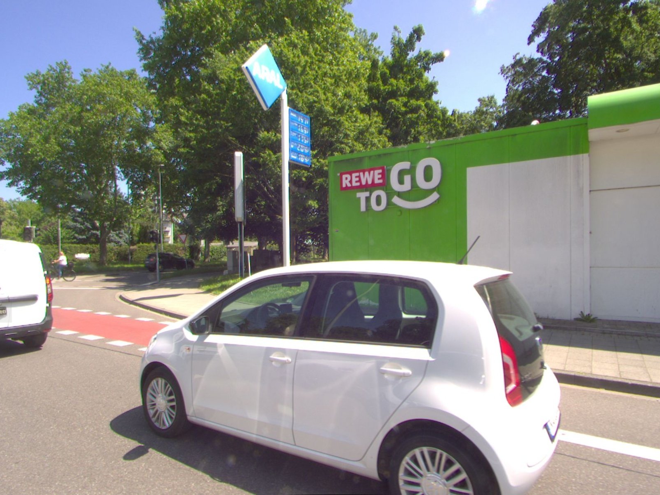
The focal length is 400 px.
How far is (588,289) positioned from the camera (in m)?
7.58

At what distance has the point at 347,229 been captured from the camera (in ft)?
34.4

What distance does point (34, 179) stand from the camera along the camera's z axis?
40510mm

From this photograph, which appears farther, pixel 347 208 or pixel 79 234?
pixel 79 234

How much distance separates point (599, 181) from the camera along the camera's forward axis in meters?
7.65

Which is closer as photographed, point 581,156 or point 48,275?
point 48,275

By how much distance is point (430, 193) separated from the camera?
9.28 m

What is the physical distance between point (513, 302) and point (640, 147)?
682 centimetres

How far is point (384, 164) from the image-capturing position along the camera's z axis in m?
9.90

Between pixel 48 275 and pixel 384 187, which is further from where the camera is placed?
pixel 384 187

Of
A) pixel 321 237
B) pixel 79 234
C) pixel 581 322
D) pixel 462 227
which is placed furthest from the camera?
pixel 79 234

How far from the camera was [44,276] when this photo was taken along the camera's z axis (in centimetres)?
676

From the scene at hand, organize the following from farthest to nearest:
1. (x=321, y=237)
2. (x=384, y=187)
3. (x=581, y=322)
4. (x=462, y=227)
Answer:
(x=321, y=237) > (x=384, y=187) > (x=462, y=227) > (x=581, y=322)

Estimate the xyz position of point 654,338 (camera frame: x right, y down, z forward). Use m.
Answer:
(5.29, 1.42, 6.47)

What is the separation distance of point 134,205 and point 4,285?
41062 millimetres

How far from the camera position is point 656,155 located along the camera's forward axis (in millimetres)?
7186

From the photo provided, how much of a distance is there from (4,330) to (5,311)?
10.9 inches

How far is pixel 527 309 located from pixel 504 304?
29cm

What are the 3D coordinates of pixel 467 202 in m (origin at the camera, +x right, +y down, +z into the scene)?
(3.00, -0.94, 8.79)

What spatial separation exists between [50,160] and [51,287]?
127 ft

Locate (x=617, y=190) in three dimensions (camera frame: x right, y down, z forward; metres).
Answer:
(5.38, -1.02, 7.50)

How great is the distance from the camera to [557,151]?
7868mm

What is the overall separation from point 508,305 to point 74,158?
4175cm
